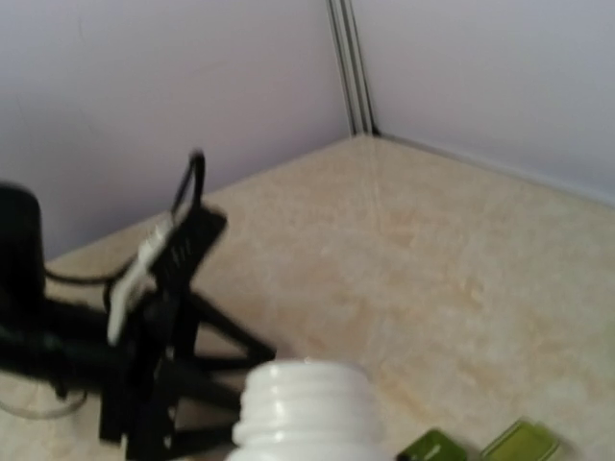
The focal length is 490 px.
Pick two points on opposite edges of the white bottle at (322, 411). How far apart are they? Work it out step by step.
Actual span ≈ 2.5 cm
Opposite edges: (241, 411), (377, 411)
Apparent span = 377 - 241 = 136 px
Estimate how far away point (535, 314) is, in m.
0.361
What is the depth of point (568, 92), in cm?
50.1
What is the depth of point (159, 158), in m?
0.739
